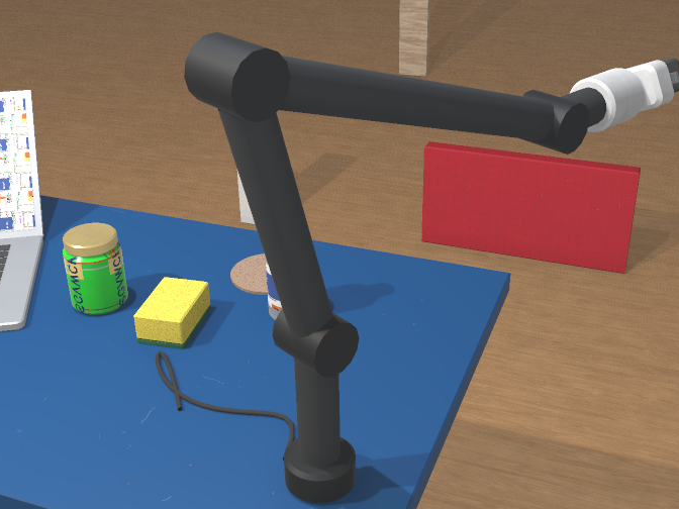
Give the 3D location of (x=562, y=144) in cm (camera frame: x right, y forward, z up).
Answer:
(22.0, 94.7, 10.8)

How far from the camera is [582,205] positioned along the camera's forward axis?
252.0cm

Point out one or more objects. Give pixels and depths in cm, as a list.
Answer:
- sponge (173, 312): 112.0 cm
- jar (94, 269): 115.4 cm

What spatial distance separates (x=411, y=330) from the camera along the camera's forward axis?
1.150 metres

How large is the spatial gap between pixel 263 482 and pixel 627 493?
1145 millimetres

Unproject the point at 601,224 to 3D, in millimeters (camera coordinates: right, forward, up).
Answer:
(690, 2526, 78)

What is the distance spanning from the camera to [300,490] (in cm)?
89.2

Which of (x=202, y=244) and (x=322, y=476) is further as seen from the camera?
(x=202, y=244)

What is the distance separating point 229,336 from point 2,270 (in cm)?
35.2

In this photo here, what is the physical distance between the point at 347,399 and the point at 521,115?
35.8cm

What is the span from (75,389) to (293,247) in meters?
0.427

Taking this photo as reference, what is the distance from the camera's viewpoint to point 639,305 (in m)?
2.435

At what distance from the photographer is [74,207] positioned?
146.0cm

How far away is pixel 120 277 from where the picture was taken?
3.893 feet

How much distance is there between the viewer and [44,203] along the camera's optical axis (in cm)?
147.5

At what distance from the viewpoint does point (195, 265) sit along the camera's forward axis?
1.298 metres
